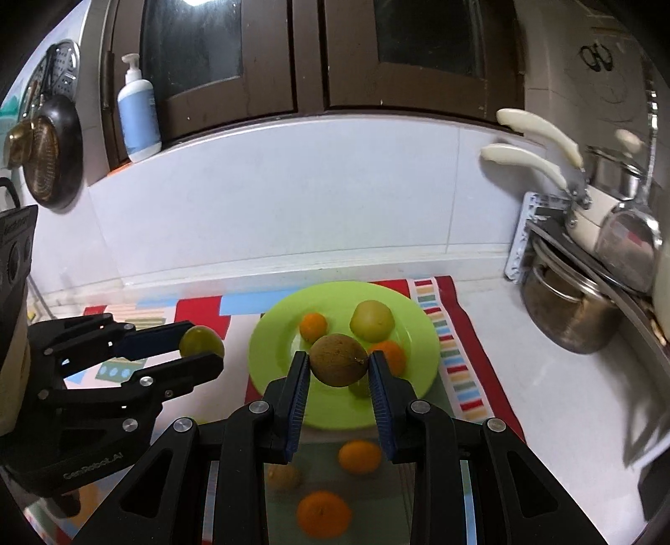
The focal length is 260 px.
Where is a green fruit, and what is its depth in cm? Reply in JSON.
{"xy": [201, 341], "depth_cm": 13.4}
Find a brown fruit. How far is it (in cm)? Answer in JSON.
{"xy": [286, 476], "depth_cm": 16.4}
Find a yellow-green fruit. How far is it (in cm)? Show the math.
Location: (372, 321)
Endpoints: (352, 314), (392, 330)
Span in the image = √((392 - 352)² + (330 - 314)²) = 43 px
Actual span ≈ 4.9 cm
Distance = focal length × actual span / span in the image = 260 × 4.9 / 43 = 29.6 cm
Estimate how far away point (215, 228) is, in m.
0.336
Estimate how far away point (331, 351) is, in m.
0.112
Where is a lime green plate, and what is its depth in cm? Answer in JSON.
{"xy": [268, 356], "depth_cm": 28.0}
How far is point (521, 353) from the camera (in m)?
0.269
